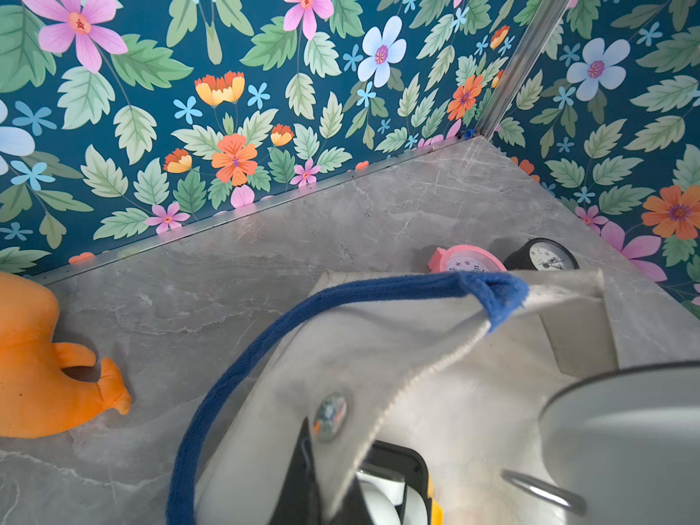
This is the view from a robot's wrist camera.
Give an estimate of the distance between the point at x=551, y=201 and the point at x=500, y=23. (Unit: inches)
About 12.8 inches.
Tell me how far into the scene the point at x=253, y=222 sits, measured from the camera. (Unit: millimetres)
About 478 millimetres.
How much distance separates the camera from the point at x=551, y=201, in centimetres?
About 61.9 centimetres.
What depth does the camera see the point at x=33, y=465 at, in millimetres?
About 268 millimetres.
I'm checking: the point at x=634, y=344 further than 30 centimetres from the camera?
Yes.
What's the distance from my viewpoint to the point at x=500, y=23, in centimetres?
About 55.9 centimetres.
